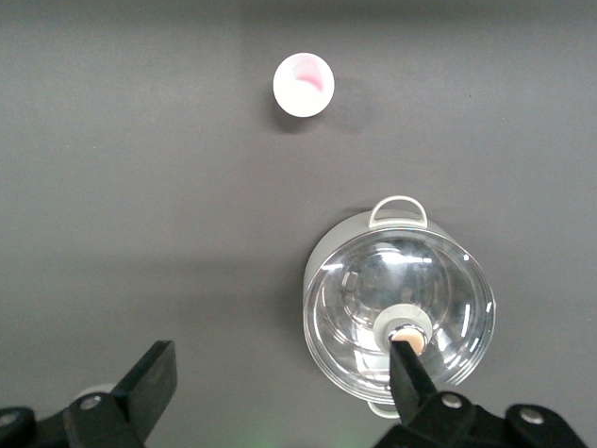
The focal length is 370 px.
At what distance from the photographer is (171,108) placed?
1.806 feet

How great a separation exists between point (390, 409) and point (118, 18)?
68.8cm

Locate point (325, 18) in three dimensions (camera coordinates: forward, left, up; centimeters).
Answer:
(51.6, -3.9, 29.3)

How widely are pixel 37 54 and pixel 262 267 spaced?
468 millimetres

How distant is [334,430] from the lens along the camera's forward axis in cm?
64.7

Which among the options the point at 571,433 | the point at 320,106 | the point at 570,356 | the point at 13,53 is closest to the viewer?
the point at 571,433

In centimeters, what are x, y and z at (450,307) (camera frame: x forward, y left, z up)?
(50.6, -21.2, -11.7)

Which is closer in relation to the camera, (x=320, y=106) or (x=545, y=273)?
(x=320, y=106)

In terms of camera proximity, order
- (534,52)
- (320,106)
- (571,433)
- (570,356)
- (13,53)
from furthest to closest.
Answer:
(570,356), (13,53), (534,52), (320,106), (571,433)

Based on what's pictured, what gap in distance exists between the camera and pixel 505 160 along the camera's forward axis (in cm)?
54.0

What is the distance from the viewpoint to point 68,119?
561mm

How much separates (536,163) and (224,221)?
481 millimetres

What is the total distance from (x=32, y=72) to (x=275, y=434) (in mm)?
717

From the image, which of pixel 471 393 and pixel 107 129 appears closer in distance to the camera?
pixel 107 129

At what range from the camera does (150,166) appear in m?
0.569

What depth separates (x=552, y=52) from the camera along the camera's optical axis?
0.508 meters

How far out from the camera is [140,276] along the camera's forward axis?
1.988ft

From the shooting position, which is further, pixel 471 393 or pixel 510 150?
pixel 471 393

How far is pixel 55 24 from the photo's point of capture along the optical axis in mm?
535

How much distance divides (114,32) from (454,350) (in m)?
0.658

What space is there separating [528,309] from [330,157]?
1.327ft

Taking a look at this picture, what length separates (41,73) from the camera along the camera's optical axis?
21.62 inches

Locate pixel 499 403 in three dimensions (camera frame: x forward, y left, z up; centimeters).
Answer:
(62.0, -34.5, -30.8)
